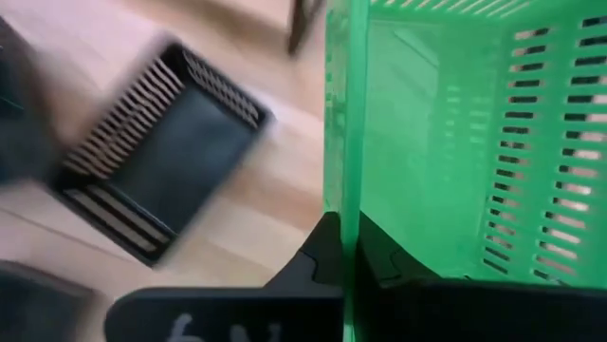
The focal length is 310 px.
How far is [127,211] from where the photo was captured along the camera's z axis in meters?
0.290

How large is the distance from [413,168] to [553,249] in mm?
83

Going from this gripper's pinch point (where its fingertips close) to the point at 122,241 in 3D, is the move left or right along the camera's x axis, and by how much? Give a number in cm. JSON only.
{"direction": "left", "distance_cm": 15.6}

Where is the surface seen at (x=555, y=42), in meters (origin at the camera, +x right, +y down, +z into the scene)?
(0.129, -0.067, 0.157)

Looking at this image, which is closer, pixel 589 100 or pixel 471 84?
pixel 589 100

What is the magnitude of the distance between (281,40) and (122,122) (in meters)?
0.174

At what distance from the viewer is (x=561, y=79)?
0.156 metres

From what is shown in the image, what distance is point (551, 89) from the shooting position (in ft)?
0.524

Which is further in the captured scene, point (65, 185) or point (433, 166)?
point (65, 185)

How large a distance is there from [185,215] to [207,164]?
53mm

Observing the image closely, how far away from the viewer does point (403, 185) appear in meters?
0.176

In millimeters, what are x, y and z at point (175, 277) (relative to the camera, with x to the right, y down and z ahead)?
(-124, 102, 298)

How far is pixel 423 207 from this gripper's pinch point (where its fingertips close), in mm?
93

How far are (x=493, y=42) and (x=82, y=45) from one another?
361mm

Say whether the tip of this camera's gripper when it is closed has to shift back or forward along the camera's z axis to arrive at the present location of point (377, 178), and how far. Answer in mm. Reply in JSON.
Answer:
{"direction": "forward", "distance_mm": 61}

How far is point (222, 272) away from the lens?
11.87 inches

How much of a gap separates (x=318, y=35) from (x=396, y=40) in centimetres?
18.3

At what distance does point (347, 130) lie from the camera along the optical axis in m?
0.079

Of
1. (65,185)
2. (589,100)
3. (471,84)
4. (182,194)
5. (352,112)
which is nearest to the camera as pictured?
(352,112)

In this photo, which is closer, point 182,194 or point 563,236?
point 563,236

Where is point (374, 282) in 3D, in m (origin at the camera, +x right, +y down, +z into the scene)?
(0.015, 0.023, 0.065)

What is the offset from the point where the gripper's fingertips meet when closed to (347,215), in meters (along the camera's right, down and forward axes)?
(0.001, -0.007, -0.026)

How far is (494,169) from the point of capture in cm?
18.5

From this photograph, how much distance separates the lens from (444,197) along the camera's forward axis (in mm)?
183

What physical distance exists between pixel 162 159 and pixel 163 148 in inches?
0.41

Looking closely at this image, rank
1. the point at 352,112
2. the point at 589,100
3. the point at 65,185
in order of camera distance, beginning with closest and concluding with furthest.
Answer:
1. the point at 352,112
2. the point at 589,100
3. the point at 65,185

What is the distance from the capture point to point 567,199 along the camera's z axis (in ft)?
0.512
